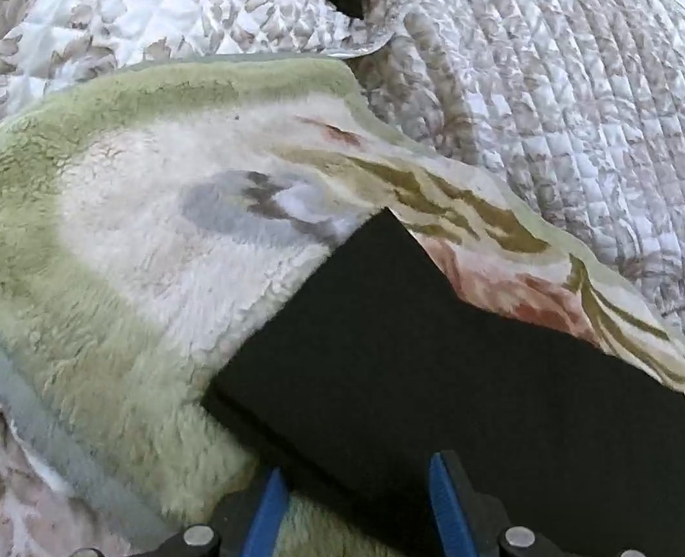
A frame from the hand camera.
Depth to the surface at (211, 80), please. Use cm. 23.5 cm
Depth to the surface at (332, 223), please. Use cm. 19.9 cm
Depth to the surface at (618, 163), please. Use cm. 44.6 cm
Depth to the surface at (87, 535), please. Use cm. 7.6 cm
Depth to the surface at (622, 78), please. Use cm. 41.1 cm
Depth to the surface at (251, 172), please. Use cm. 23.1 cm
